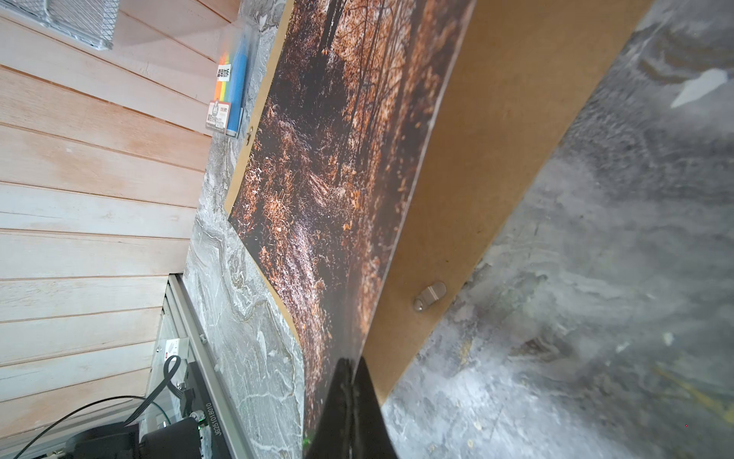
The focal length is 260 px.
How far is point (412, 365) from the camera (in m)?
0.145
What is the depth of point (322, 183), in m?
0.177
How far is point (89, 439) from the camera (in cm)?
24.3
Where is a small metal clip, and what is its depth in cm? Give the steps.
Pixel: (434, 292)
Edge pixels: (413, 307), (444, 284)
Span in pixels = sqrt((444 - 413)^2 + (307 - 284)^2) = 39 px
True span: about 2.2 cm
Depth = focal length * true span / span in pixels = 260 * 2.2 / 39 = 14.7 cm
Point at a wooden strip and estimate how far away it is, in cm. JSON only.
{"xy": [47, 335], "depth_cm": 43.2}
